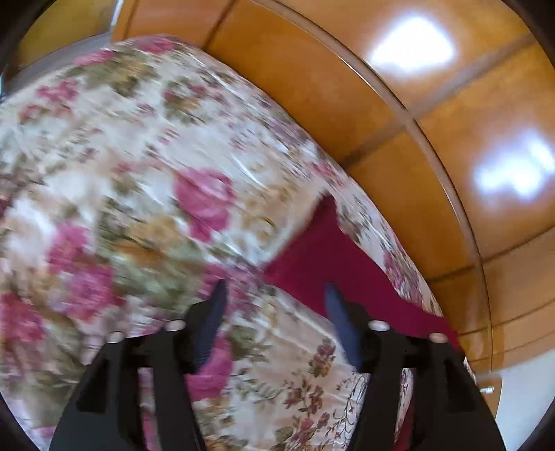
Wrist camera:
The segment joining the bedspread at (121,173) and the wooden panelled wardrobe at (398,86) has a length of 14.7 in.
Of the sleeve at (332,260) and the bedspread at (121,173), the one nearer the lens is the bedspread.
For the point at (178,284) versus the wooden panelled wardrobe at (398,86), the deeper object is the wooden panelled wardrobe at (398,86).
Given the point at (446,278) and the point at (212,281), the farther one from the lens is the point at (446,278).
The z-distance from the camera to the point at (191,327) is 2.9 in.
Of the point at (320,356) and the point at (221,114), the camera is closer to the point at (320,356).
The point at (221,114) and the sleeve at (332,260) sit about 8.2 in from each other.
The point at (207,143) sits 7.6 in from the camera.
